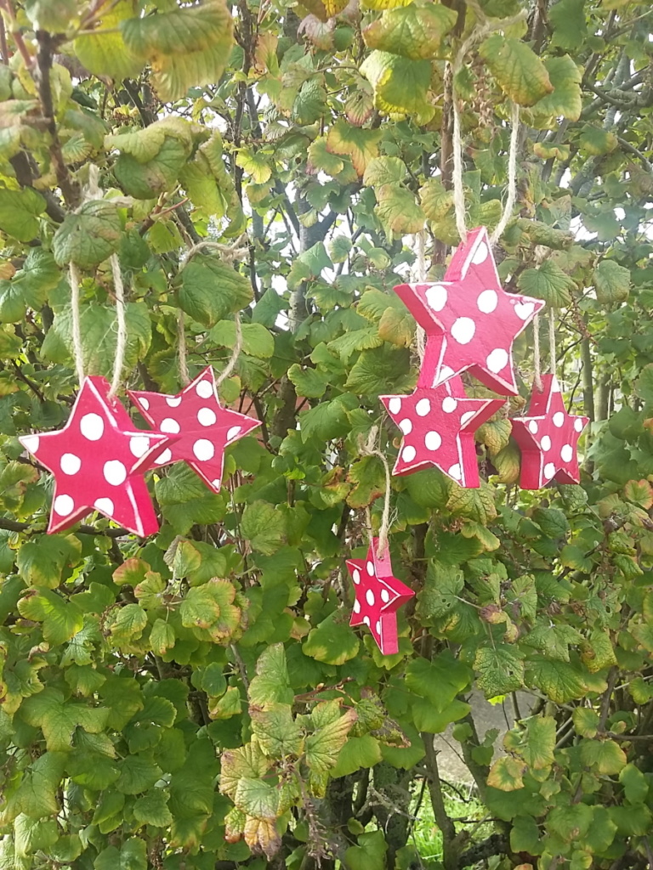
Measured from the camera, the green leaf at (61, 718) sits behind the large red star at (469, 319) by 0.161 m.
The distance from the camera to the yellowing leaf at (516, 69) is 0.537 m.
Along the camera's viewing axis, the twine string at (385, 516) is 0.685 m out.
